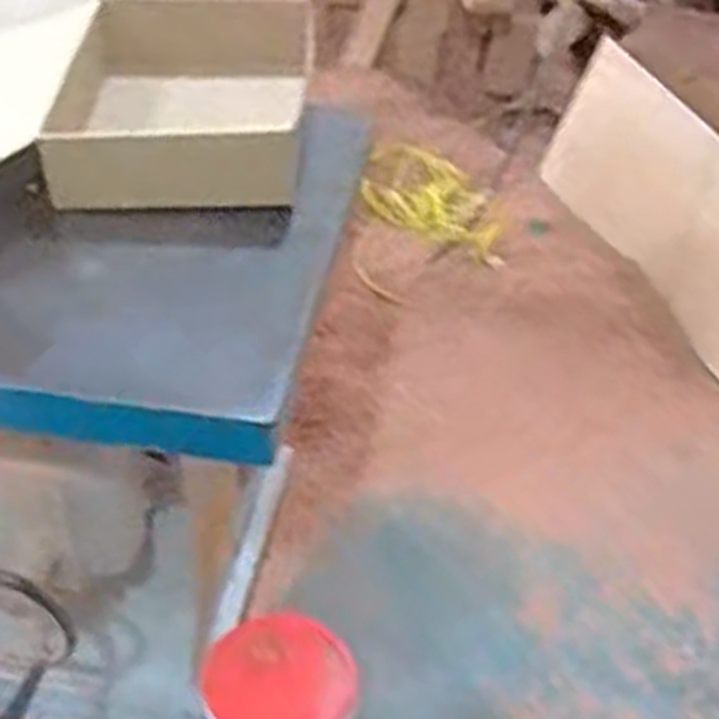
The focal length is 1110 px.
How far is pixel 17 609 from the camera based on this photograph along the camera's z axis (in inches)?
47.99

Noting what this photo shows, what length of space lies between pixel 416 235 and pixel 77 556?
121.4 centimetres

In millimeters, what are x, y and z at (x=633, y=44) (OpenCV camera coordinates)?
(596, -686, 2519)

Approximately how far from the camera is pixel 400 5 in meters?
2.848

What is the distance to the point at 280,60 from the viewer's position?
1.427 m

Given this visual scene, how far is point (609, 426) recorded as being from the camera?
2130 millimetres

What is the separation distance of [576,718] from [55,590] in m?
0.807

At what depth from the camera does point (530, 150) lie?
2.761m

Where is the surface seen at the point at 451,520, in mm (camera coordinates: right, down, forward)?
(163, 287, 1973)

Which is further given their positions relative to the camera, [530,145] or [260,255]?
[530,145]

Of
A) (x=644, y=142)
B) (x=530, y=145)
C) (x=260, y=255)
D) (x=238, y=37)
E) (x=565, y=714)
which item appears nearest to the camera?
(x=260, y=255)

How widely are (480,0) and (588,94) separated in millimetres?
491

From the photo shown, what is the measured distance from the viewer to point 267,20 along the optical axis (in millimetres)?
1408

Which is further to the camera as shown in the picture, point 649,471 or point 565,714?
point 649,471

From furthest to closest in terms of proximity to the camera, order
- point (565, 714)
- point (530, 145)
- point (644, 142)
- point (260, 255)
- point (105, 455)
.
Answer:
1. point (530, 145)
2. point (644, 142)
3. point (565, 714)
4. point (105, 455)
5. point (260, 255)

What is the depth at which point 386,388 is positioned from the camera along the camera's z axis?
2146 mm

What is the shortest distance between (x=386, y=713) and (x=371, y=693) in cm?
3.8

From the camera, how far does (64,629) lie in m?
1.198

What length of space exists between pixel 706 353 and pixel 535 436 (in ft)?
1.293

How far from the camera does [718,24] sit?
8.077 feet

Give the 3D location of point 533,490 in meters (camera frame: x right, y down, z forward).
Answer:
(0.313, 0.238, 2.019)

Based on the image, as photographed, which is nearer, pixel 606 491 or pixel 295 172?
pixel 295 172

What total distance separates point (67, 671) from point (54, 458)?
44.8cm
